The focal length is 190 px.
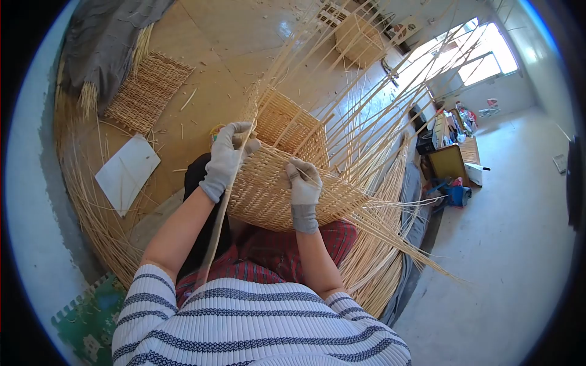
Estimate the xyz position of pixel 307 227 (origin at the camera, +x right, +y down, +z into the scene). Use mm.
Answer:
(31, 99, 409)

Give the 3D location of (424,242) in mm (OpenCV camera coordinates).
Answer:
(1462, 668, 1654)

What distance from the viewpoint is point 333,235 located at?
593 mm

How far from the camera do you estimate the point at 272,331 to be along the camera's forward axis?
17.2 cm

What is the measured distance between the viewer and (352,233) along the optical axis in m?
0.606

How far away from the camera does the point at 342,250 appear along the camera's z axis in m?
0.579

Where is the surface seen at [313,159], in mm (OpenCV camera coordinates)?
(91, -109, 872)

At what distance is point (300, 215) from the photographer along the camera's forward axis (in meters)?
0.415

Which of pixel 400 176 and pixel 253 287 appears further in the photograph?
pixel 400 176

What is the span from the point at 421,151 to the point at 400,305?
176.9cm

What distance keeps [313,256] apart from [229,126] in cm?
34.2

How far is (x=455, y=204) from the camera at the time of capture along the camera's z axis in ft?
5.314

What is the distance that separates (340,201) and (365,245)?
0.669 metres

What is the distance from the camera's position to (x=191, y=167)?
0.437 metres

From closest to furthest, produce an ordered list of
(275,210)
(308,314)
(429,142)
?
1. (308,314)
2. (275,210)
3. (429,142)

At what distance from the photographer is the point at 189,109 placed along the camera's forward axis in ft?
2.680

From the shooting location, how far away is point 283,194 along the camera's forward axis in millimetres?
545

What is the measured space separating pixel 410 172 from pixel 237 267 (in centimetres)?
186.0

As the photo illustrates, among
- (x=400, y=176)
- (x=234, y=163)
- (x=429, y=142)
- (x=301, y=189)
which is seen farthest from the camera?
(x=429, y=142)

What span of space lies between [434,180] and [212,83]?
8.566ft

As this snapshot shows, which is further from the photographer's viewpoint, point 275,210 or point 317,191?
point 275,210

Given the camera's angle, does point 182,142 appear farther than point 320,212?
Yes

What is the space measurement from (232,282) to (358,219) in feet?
1.500
